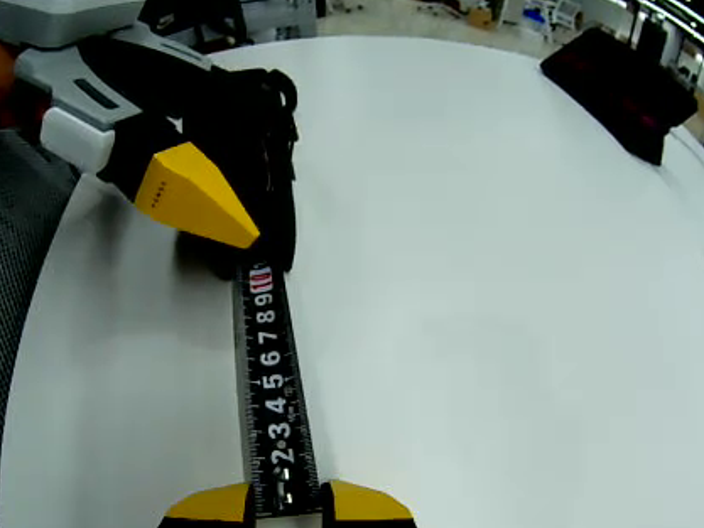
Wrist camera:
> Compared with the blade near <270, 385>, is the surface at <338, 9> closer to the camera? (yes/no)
no
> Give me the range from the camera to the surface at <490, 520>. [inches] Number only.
4.4
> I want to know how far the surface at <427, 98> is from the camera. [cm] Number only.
29.8
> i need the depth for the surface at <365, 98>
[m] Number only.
0.288
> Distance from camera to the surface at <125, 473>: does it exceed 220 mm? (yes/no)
no
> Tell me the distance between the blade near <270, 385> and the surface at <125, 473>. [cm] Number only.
7.9
